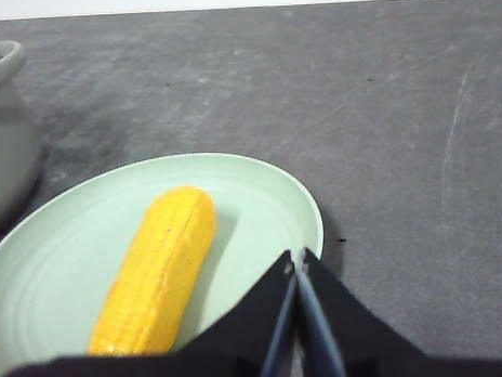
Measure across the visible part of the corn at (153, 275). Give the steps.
Actual size ≈ 4.0 cm
Endpoints: (122, 262), (190, 291)
Apparent size = √((190 - 122)² + (291 - 262)²) = 74 px
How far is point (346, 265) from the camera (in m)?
0.294
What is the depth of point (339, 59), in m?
0.568
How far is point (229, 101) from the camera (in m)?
0.503
